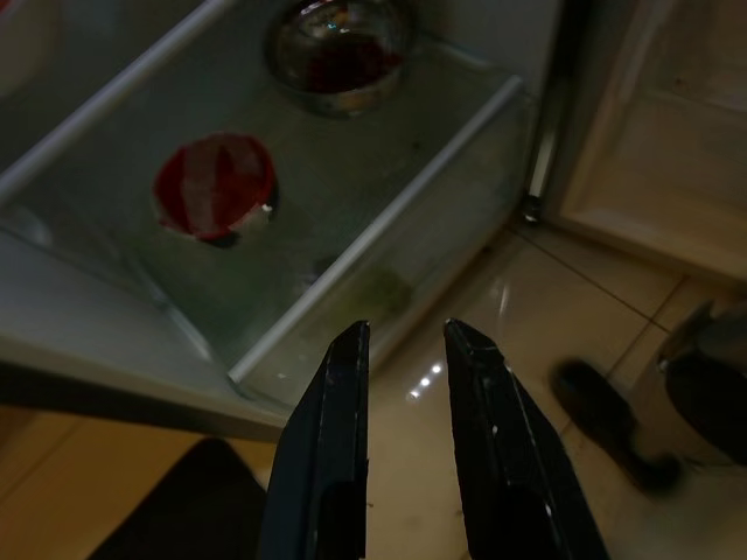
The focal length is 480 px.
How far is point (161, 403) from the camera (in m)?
0.309
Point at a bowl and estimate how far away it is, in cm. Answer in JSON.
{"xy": [340, 53], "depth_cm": 54.2}
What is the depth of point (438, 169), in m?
0.509
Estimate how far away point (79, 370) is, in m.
0.237
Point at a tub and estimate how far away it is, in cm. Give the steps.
Position in the image: (213, 188)
Endpoints: (156, 202), (275, 176)
Apparent span = √((275 − 156)² + (202 − 176)²) = 122 px
True span ≈ 12.0 cm
Depth = focal length × true span ÷ apparent span = 480 × 12.0 ÷ 122 = 47.2 cm
